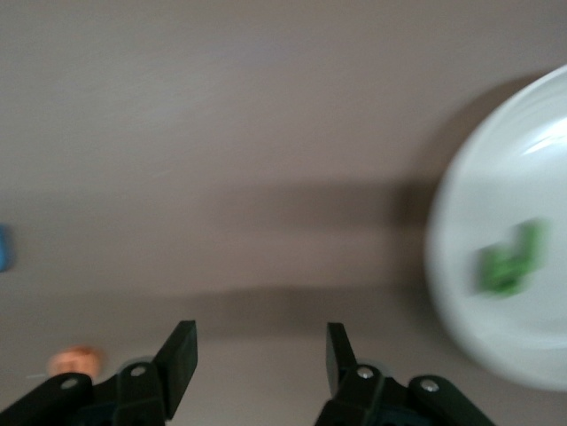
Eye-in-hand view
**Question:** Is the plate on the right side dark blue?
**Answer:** No, the plate is white.

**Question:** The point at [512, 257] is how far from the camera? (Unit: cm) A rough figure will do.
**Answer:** 22 centimeters

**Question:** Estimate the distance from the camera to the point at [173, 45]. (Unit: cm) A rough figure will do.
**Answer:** 20 centimeters

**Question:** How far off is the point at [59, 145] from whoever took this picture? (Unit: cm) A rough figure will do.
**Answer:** 21 centimeters

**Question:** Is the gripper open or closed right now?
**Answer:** It's open, with a clear gap between the two fingers.

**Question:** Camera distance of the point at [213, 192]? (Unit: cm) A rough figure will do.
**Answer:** 22 centimeters

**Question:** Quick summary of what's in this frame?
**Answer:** Blurry view of a plain grayish-brown surface with a white plate holding a green object on the right, an orange object at lower left, a bit of something blue at the left edge, and black gripper fingers at the bottom.

